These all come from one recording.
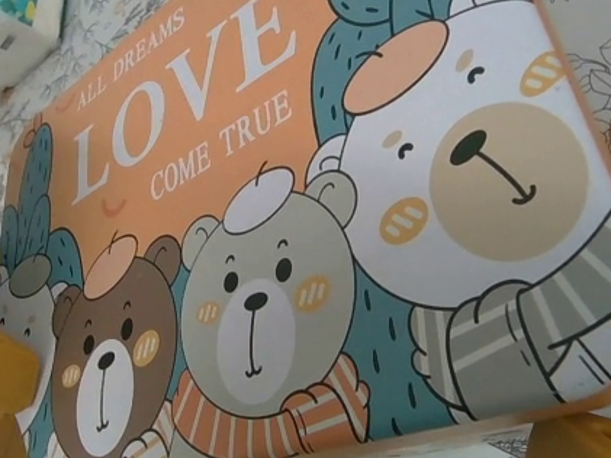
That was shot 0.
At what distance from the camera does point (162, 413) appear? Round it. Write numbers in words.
twelve centimetres
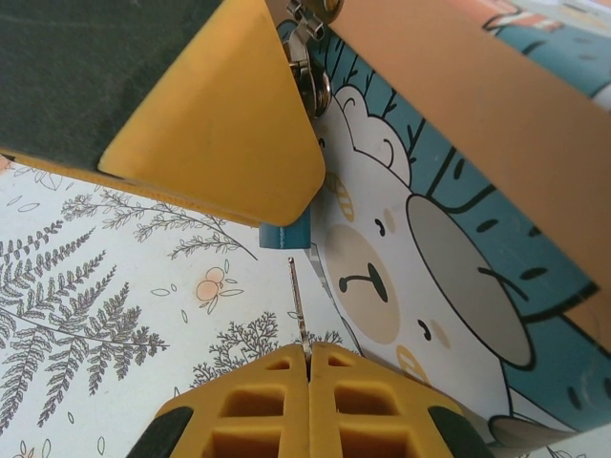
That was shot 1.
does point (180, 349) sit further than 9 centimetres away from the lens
yes
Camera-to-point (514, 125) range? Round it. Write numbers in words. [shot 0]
nine centimetres
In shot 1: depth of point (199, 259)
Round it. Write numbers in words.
eighteen centimetres
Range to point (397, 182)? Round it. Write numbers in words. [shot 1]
seven centimetres
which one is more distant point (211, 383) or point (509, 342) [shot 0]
point (211, 383)
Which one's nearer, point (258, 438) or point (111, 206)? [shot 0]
point (258, 438)
